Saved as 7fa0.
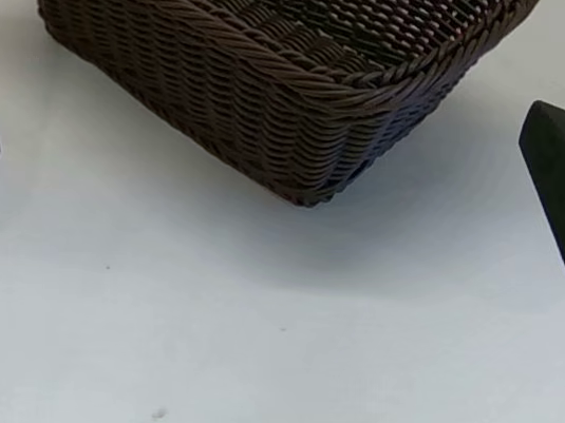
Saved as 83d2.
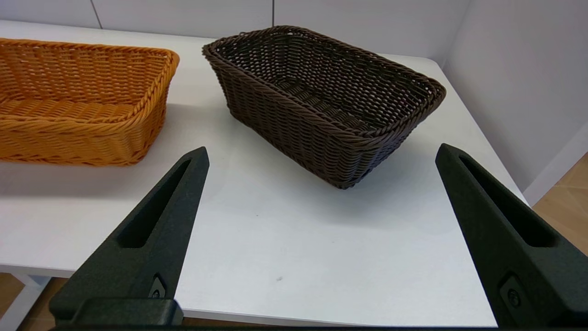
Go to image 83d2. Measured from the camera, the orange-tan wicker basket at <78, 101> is 45.5 centimeters away.
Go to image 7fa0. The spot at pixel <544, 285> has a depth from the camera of 35.4 centimeters.
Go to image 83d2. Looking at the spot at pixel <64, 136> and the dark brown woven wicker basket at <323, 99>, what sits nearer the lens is the spot at pixel <64, 136>.
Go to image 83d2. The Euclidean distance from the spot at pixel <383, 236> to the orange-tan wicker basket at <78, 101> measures 48.4 centimeters.
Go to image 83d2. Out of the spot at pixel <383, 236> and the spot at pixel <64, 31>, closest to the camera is the spot at pixel <383, 236>.
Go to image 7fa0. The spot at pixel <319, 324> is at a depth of 31.7 centimeters.
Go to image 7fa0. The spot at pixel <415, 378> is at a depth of 30.7 centimeters.
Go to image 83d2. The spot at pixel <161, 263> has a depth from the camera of 8.1 centimeters.
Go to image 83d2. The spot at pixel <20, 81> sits 43.7 centimeters from the camera.
